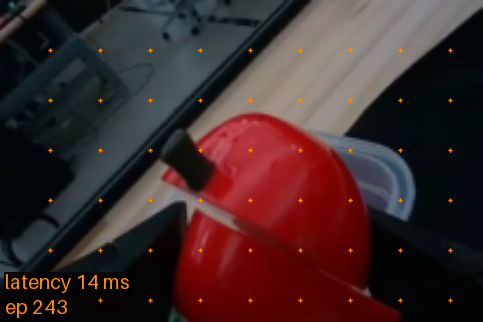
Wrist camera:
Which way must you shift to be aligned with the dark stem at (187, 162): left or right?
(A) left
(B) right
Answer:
(A)
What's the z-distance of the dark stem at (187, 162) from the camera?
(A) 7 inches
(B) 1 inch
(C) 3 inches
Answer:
(C)
